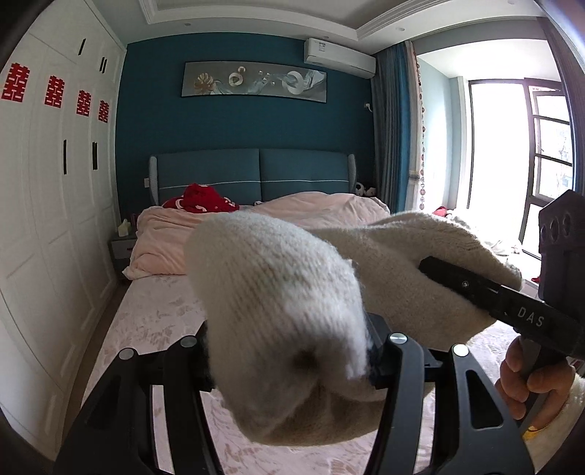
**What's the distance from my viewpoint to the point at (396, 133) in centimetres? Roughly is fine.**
195

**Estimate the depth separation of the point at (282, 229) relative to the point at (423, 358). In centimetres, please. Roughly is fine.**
3

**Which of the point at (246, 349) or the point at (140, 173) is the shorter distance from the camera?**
point at (246, 349)

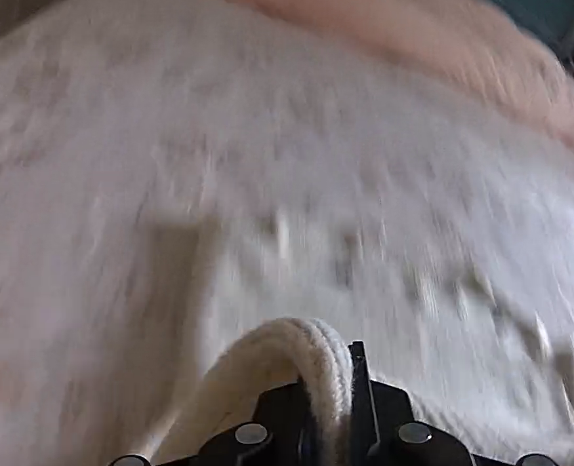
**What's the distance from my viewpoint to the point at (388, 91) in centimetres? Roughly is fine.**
82

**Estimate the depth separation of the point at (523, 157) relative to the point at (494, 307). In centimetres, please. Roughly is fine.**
50

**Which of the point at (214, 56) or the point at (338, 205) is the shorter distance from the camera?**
point at (338, 205)

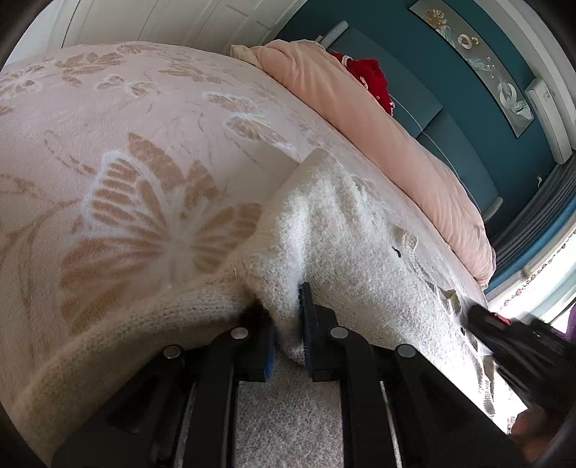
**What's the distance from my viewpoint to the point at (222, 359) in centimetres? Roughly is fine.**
6

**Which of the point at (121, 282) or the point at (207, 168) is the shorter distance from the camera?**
point at (121, 282)

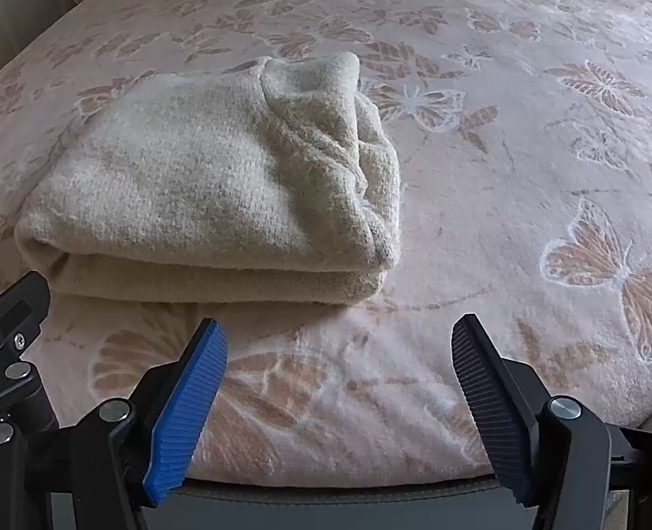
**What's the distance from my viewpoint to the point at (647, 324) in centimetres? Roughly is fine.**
28

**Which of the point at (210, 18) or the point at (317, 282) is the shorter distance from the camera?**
point at (317, 282)

